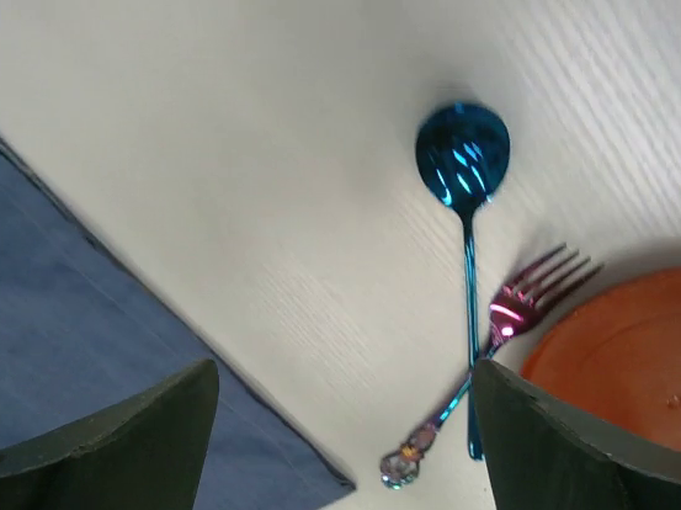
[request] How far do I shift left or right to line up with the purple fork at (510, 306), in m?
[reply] right by 0.081
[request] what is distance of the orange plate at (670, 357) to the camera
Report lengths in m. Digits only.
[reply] 0.238
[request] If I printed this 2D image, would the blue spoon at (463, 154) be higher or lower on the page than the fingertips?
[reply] higher
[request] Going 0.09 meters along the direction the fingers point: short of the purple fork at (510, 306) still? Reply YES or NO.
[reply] NO
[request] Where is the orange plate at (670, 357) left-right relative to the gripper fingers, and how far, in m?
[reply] right by 0.161
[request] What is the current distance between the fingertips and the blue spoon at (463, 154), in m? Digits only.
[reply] 0.101
